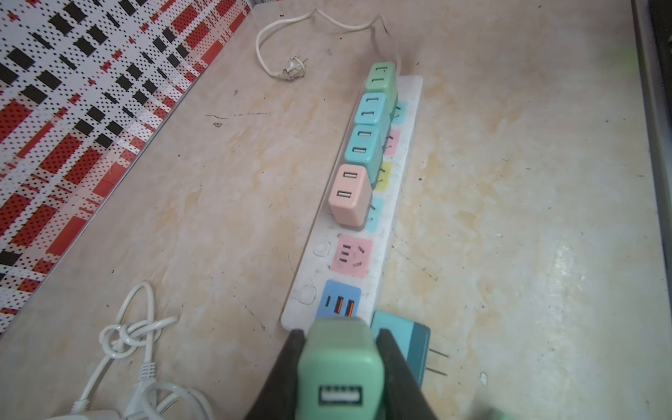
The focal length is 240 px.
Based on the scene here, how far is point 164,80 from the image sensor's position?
21.34 inches

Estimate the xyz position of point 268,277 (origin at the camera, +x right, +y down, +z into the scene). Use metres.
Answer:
(-0.075, 0.071, 0.273)

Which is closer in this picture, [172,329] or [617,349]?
[617,349]

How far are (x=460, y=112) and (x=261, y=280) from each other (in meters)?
0.301

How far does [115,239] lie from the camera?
0.381 m

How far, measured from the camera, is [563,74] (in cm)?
27.2

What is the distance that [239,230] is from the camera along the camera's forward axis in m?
0.314

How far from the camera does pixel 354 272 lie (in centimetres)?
21.5

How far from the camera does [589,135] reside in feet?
0.771

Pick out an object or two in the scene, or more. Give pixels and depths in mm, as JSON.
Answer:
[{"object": "power strip", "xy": [316, 268], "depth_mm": 228}, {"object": "pink plug", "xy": [349, 196], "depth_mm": 200}, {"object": "mint green plug", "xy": [339, 370], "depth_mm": 71}]

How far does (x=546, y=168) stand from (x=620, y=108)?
9.8cm

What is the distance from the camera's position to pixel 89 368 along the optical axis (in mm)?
293

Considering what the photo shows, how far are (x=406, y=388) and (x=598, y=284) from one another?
220mm

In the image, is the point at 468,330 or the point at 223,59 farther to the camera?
the point at 223,59

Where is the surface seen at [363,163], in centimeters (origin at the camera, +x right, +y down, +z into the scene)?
(2.4, -3.8, 21.0)

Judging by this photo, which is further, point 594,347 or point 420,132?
point 420,132

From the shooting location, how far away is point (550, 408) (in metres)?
0.165

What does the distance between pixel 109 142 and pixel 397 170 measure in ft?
1.871
